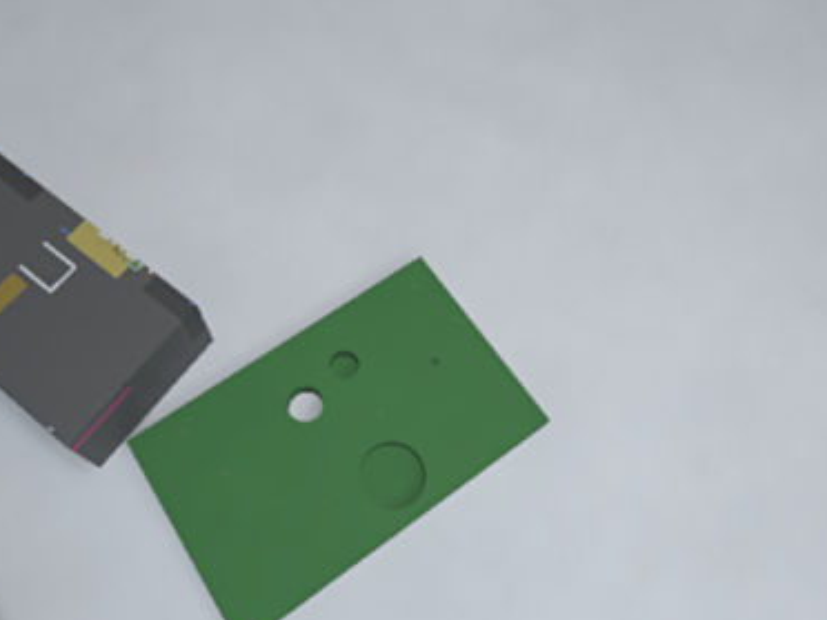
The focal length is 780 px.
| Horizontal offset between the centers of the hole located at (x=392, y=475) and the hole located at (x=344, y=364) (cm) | 5.5 cm |
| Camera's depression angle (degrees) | 68 deg |
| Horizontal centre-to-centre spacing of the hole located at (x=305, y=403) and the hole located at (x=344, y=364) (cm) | 2.6 cm |
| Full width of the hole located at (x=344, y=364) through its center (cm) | 1.4 cm |
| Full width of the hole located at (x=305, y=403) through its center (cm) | 1.6 cm |
